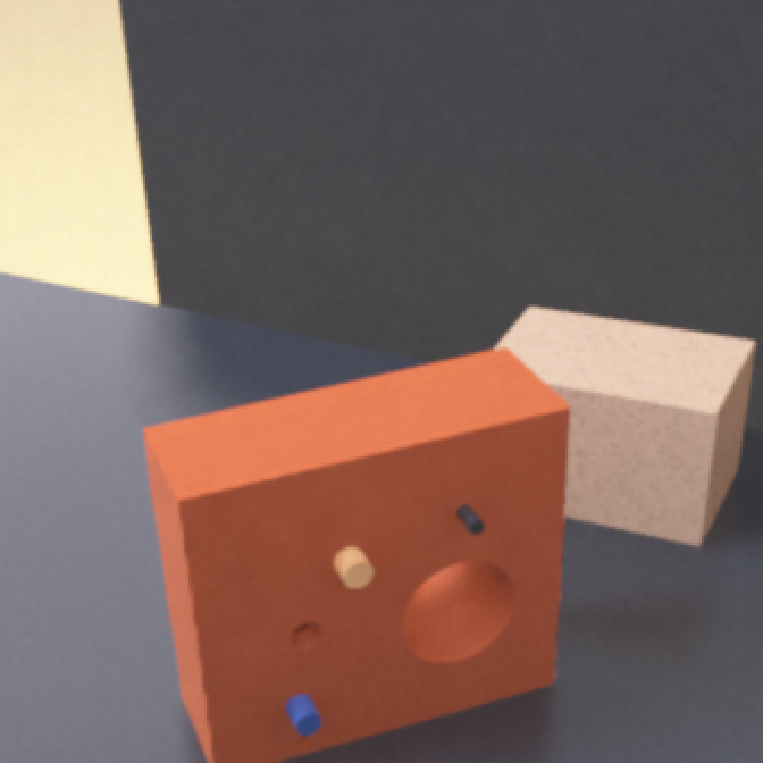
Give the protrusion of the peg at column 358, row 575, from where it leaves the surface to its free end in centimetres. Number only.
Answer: 1.1
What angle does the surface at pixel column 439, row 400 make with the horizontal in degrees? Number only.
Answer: 0
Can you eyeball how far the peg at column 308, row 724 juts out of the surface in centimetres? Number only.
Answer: 1.3
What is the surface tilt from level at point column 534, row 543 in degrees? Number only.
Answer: 90
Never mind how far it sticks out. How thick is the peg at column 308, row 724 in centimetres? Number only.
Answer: 1.1
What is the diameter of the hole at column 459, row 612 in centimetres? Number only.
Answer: 5.2
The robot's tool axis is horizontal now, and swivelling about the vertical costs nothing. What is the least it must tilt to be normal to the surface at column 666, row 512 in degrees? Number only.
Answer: 0
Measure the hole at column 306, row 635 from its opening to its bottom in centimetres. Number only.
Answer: 1.1
